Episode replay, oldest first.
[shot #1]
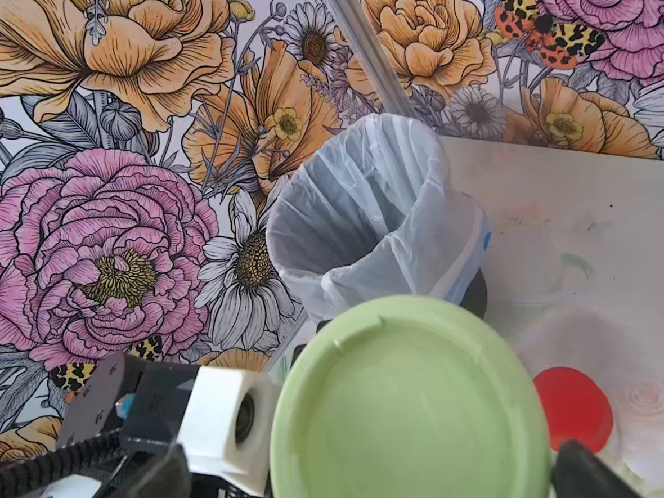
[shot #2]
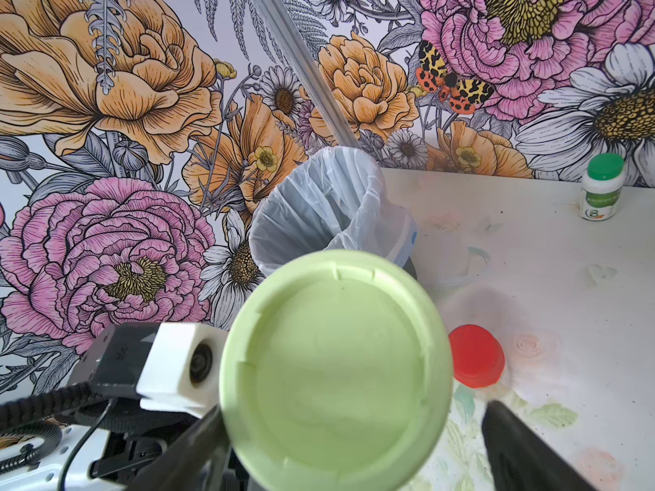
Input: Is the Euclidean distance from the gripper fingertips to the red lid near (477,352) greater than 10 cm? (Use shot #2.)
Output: Yes.
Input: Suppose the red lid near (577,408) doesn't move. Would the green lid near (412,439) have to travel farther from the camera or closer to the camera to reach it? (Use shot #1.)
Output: Farther.
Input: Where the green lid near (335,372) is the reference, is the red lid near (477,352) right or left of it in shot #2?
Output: Right.
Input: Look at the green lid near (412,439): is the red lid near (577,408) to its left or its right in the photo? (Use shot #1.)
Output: Right.
